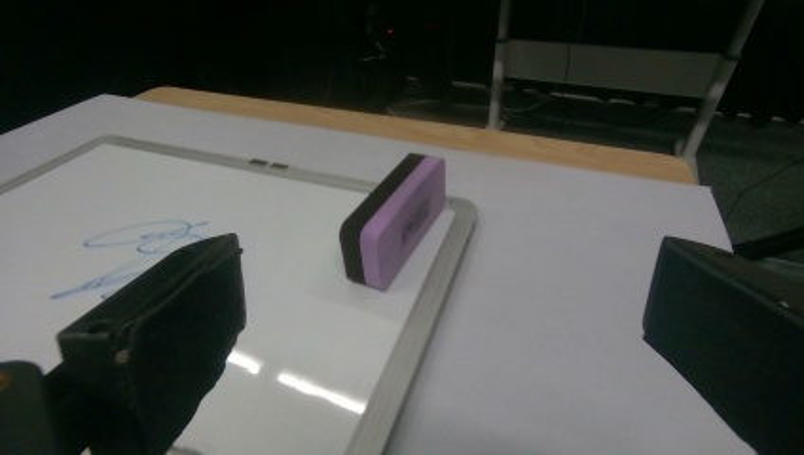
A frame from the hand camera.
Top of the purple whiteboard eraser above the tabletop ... 0.06 meters.
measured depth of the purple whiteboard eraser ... 0.25 meters.
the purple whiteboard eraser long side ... 0.11 meters.
